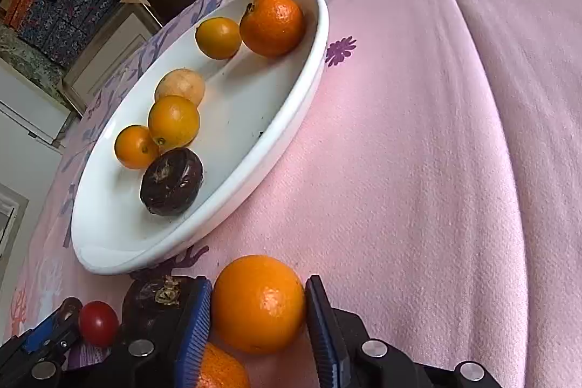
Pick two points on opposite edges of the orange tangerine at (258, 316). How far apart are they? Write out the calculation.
Real size ≈ 3.5 cm
Edges: (258, 254), (258, 354)
Apparent size = 354 - 254 = 100 px
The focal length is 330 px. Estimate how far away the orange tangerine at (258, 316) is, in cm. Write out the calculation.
Depth = focal length × real size / apparent size = 330 × 3.5 / 100 = 11.6 cm
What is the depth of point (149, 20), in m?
1.019
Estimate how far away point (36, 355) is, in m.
0.177
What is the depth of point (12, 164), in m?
1.126
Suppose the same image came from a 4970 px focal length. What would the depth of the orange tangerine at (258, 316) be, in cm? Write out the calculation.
Depth = focal length × real size / apparent size = 4970 × 3.5 / 100 = 173.9 cm
